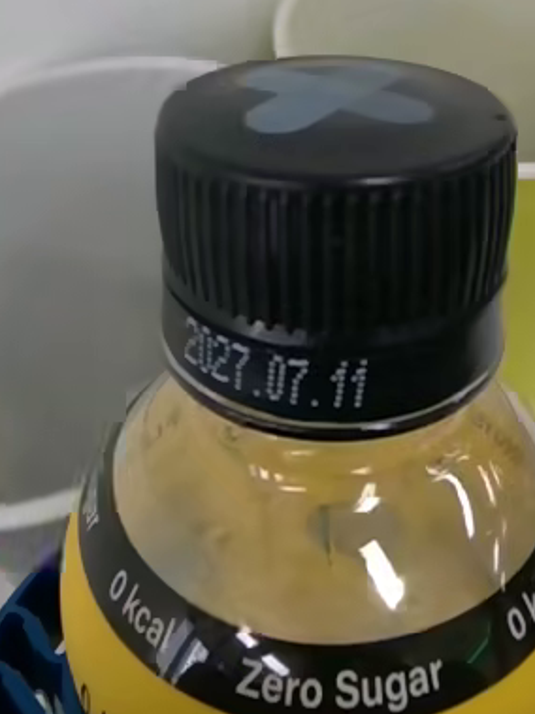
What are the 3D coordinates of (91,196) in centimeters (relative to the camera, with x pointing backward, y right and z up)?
(-35.1, -8.3, 7.6)

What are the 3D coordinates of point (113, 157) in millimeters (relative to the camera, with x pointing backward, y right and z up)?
(-338, -70, 92)

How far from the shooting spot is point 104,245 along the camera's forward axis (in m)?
0.37

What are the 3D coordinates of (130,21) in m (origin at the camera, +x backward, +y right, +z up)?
(-0.323, -0.062, 0.150)

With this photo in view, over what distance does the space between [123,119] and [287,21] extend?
8.5 centimetres

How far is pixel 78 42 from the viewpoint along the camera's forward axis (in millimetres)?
319

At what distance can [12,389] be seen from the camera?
381 millimetres

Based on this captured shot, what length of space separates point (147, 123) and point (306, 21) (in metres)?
0.09

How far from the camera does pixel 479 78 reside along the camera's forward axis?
0.41 metres

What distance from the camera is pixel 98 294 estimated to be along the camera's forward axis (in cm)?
39.1

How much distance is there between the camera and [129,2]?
1.039ft

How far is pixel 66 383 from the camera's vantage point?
0.41 metres

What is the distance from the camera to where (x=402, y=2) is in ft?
1.22

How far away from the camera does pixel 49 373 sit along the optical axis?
0.40m
